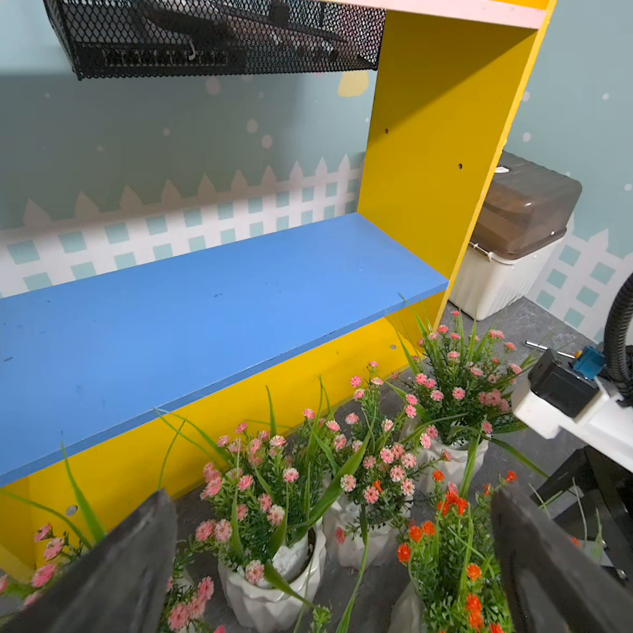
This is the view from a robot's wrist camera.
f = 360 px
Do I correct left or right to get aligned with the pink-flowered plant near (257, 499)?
left
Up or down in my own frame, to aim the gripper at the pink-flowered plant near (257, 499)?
down
